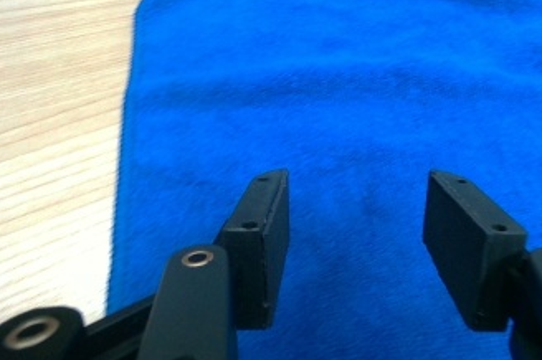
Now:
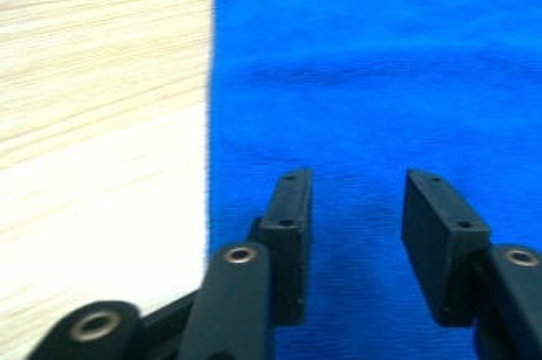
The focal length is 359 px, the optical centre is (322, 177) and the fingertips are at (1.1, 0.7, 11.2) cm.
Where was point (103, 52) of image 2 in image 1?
[12, 71]
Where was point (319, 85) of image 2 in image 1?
[237, 104]
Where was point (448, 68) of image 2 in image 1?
[364, 85]
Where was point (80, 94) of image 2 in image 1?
out of view
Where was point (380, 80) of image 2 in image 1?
[297, 98]
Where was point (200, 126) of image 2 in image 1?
[112, 150]
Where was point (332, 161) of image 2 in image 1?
[242, 182]
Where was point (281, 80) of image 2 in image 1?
[198, 100]
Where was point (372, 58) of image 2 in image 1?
[290, 76]
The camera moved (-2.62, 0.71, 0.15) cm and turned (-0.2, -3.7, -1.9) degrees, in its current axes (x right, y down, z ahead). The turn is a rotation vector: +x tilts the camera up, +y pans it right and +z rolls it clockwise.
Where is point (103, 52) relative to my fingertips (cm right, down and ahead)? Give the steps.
Match in image 1: (12, 71)
Lens distortion: small
Corrected for the turn = (12, 71) rotated by (0.2, 3.7, 1.9) degrees = (54, 66)
Parallax in x = 54 − 103 = -49 px
Pixels from centre = 54 − 322 = -268 px
Depth = (focal length × move right − pixels from centre × move ahead) ÷ parallax = (359 × (-2.62) − (-268) × 0.15) ÷ (-49) = (-940.58 − (-40.2)) ÷ (-49) = -900.38 ÷ (-49) = 18.4 cm
Right of the camera ≈ -11.4 cm
Down from the camera ≈ -6.5 cm
From the fingertips = (right, down, depth) − fingertips = (-11.4, -6.5, 18.4) − (1.1, 0.7, 11.2) = (-12.5, -7.2, 7.2) cm
Between the fingers? no
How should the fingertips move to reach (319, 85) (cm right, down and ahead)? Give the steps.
Match in image 1: (237, 104)
Lens distortion: small
Corrected for the turn = (237, 104) rotated by (0.2, 3.7, 1.9) degrees = (264, 101)
Parallax in x = 264 − 319 = -55 px
Pixels from centre = 264 − 322 = -58 px
Depth = (focal length × move right − pixels from centre × move ahead) ÷ parallax = (359 × (-2.62) − (-58) × 0.15) ÷ (-55) = (-940.58 − (-8.7)) ÷ (-55) = -931.88 ÷ (-55) = 16.9 cm
Right of the camera = (x − centre x) × depth ÷ focal length = (319 − 322) × 16.9 ÷ 359 = -0.1 cm
Down from the camera = (y − centre y) × depth ÷ focal length = (85 − 177) × 16.9 ÷ 359 = -4.3 cm
From the fingertips = (right, down, depth) − fingertips = (-0.1, -4.3, 16.9) − (1.1, 0.7, 11.2) = (-1.2, -5.0, 5.7) cm
Between the fingers? no
